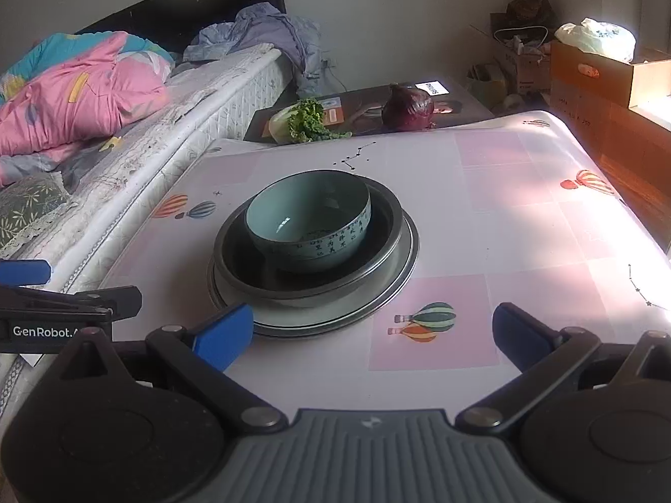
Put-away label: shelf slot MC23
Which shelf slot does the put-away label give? MC23
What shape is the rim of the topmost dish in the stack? Round
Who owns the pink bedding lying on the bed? The photo can't tell who owns the pink bedding.
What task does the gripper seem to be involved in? It seems to be stacking or unstacking dishes on a table.
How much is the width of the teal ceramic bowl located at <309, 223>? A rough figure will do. About 103 millimeters.
